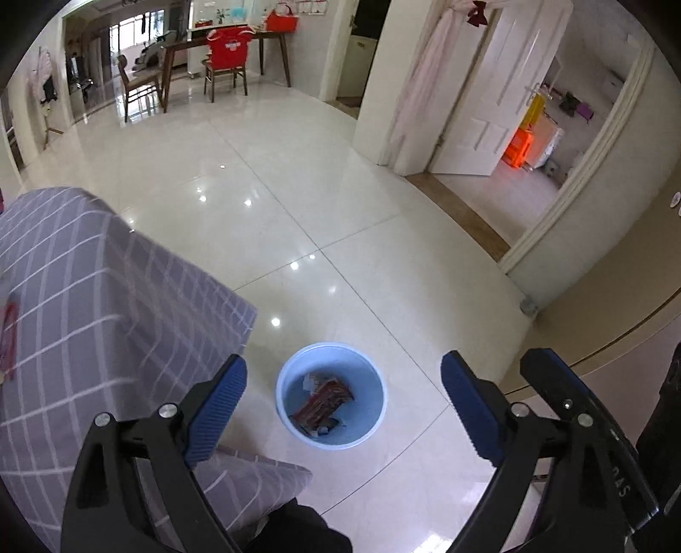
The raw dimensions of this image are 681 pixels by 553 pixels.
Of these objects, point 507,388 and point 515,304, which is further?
point 515,304

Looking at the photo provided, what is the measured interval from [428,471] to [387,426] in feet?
0.75

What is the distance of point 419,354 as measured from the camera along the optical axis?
0.92m

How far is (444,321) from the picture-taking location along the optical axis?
1.01m

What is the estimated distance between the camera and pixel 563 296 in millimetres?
959

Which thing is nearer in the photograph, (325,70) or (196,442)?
(196,442)

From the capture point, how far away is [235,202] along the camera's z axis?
1.15 metres

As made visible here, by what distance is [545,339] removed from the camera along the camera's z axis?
830 millimetres

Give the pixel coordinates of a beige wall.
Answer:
(616, 314)

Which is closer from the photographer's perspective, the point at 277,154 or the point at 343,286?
the point at 343,286

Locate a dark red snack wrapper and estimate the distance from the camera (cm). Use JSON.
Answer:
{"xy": [323, 402], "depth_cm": 69.2}

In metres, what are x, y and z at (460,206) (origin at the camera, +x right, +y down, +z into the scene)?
(0.764, -0.517, 1.525)

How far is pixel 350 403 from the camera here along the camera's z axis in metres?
0.70

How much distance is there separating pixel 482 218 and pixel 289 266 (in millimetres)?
1286

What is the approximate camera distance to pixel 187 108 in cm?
175.0

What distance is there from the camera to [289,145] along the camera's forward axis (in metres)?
1.52

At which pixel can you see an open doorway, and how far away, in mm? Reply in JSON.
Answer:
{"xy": [536, 140], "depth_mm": 2077}

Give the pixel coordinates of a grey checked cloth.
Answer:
(98, 323)

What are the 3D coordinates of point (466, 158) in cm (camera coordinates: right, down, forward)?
(93.1, -95.5, 164.8)

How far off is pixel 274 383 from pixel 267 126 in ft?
5.83

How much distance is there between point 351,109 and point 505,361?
2391 mm
